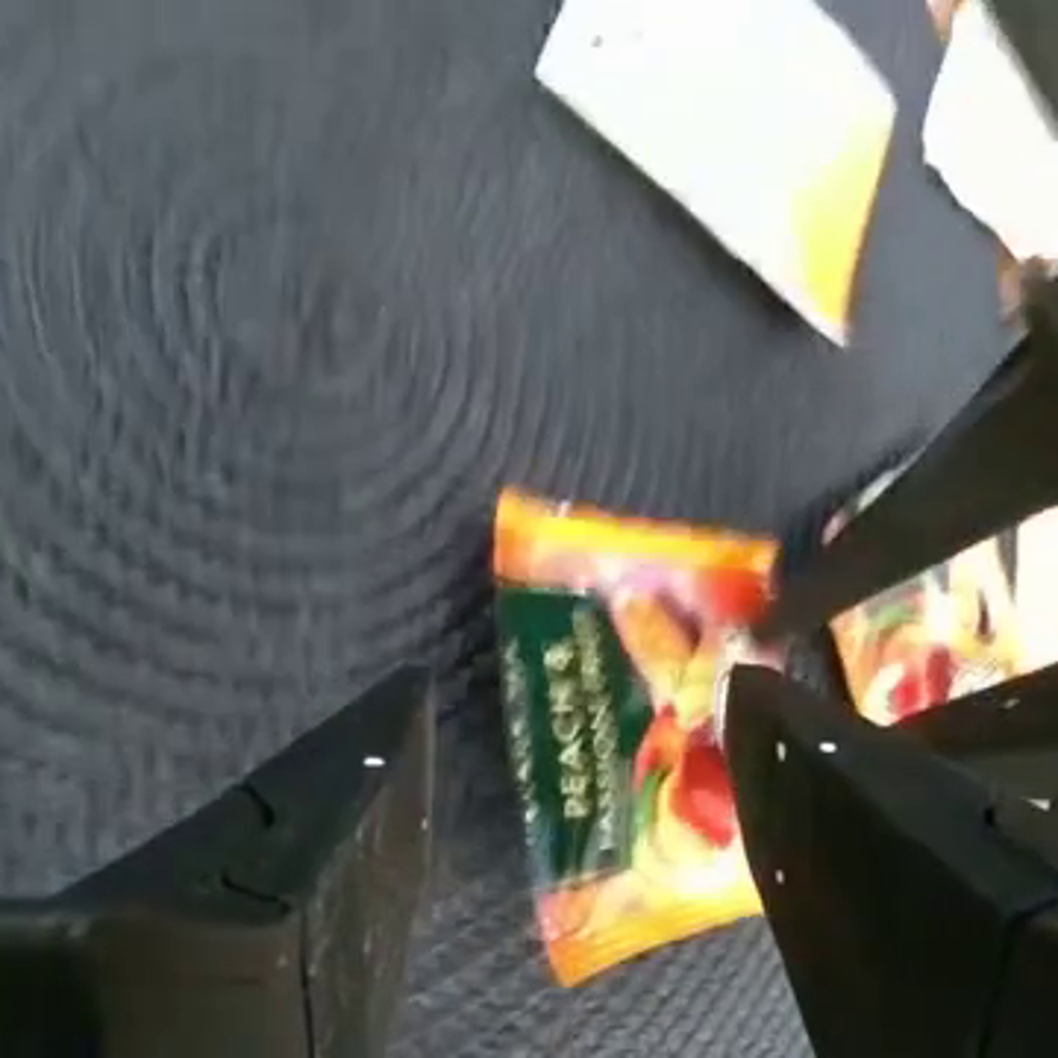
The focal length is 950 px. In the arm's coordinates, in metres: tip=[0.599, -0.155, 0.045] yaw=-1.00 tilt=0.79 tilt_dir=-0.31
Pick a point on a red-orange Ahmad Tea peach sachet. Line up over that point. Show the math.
Red-orange Ahmad Tea peach sachet: pixel (636, 598)
Where the gripper would land: (382, 692)
Error right in the image ~ 0.043 m
Error up in the image ~ 0.015 m
Image right, in the arm's axes = (cos(yaw), sin(yaw)) = (cos(-1.00), sin(-1.00)) = (0.540, -0.841)
Image up, in the arm's axes = (-sin(yaw), cos(yaw)) = (0.841, 0.540)
Move = error right * image right + error up * image up = 0.043 * (0.540, -0.841) + 0.015 * (0.841, 0.540) = (0.036, -0.028) m
New position = tip + move = (0.599, -0.155) + (0.036, -0.028) = (0.635, -0.183) m
Length of the move = sqrt(0.036**2 + (-0.028)**2) = 0.046 m
Lined up to begin with (within 0.02 m)? 0.046 >= 0.02, so no
